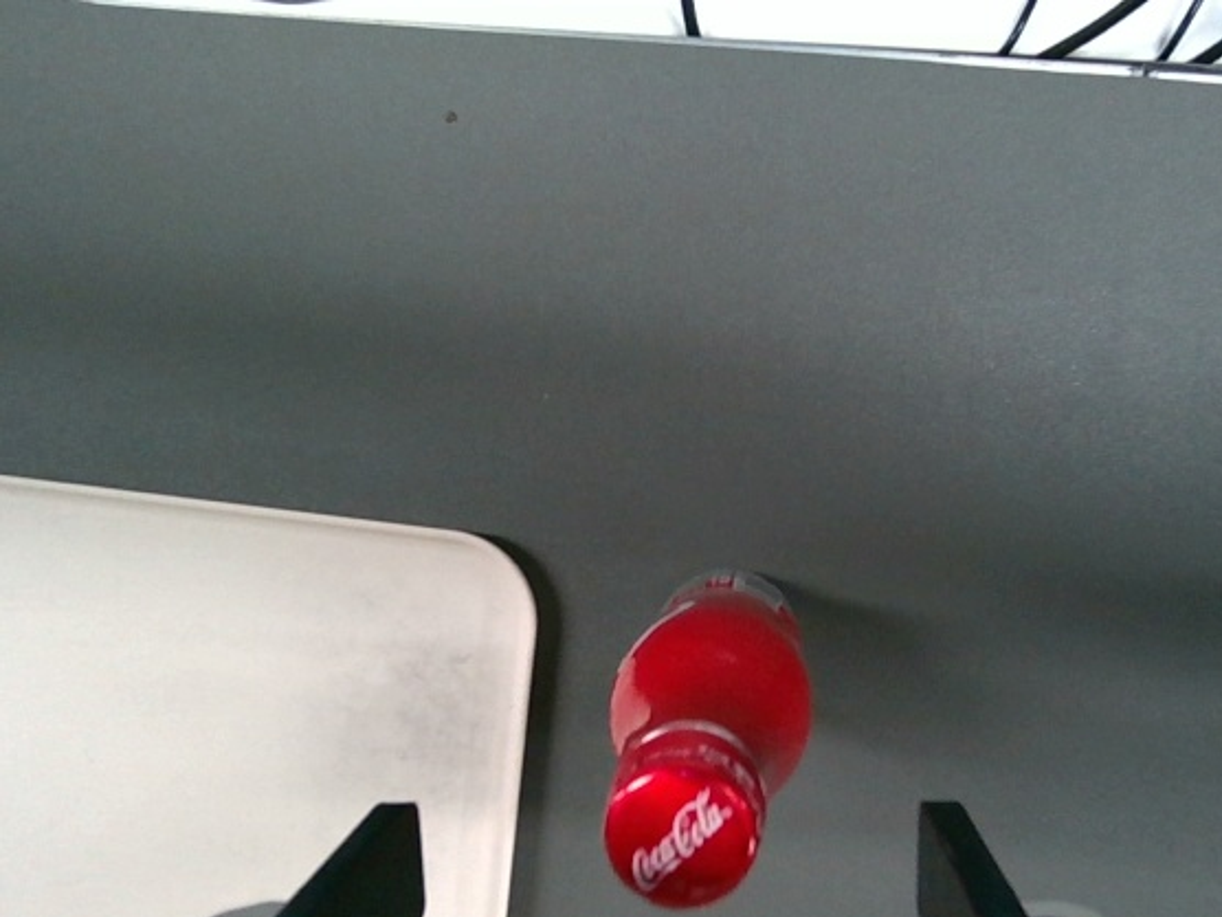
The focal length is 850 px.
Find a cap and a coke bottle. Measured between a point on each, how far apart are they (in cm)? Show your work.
Cap: pixel (686, 808), depth ≈ 14.1 cm
Coke bottle: pixel (711, 698), depth ≈ 17.7 cm
Difference across the image ≈ 1.2 cm
Depth difference = 17.7 - 14.1 = 3.6 cm
Total distance = √(difference across the image² + depth difference²) = √(1.2² + 3.6²) = 3.8 cm
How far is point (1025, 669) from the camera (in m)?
0.316
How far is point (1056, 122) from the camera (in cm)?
30.3
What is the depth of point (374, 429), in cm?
31.9
